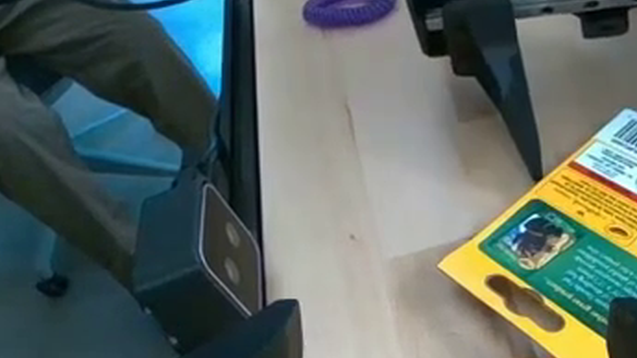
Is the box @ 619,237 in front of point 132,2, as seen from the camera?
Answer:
Yes
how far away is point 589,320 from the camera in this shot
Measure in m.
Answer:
0.186 m
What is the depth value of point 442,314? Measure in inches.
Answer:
8.5 in
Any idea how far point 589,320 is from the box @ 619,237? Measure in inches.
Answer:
1.5 in
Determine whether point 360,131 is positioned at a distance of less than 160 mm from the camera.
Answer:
No
